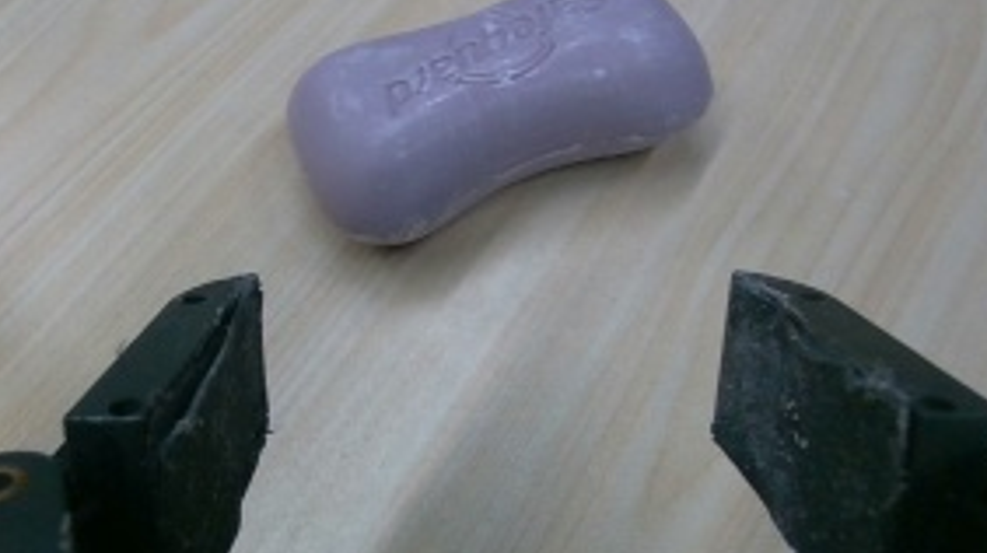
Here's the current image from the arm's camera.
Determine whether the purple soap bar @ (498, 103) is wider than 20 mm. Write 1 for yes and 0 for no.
1
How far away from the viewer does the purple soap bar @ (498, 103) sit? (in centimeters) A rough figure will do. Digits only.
16
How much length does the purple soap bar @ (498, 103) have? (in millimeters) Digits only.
88
